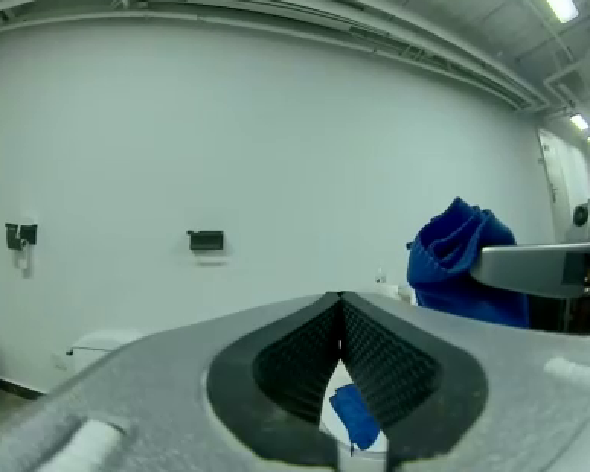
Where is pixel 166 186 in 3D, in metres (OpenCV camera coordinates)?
(-0.692, -0.236, 1.182)

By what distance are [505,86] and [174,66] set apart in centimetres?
317.3

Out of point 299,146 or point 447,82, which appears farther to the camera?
point 447,82

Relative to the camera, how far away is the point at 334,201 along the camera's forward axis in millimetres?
1385

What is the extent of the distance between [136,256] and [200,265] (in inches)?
13.47

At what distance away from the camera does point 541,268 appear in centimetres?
8.4

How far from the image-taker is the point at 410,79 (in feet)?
5.050

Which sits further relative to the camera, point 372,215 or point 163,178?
point 372,215

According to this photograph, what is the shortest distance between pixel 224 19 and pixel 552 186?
470.4 cm

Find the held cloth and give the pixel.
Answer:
[461,261]

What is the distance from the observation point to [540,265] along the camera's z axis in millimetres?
85

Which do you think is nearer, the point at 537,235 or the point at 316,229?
the point at 316,229

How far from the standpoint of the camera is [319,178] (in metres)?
1.361

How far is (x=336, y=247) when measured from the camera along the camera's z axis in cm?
138.7

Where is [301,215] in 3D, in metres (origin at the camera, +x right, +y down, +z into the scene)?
(0.033, -0.117, 1.340)

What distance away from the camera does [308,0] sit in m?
0.969

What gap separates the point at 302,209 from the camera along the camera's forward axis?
4.407 feet

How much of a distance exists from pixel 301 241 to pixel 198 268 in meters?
0.566
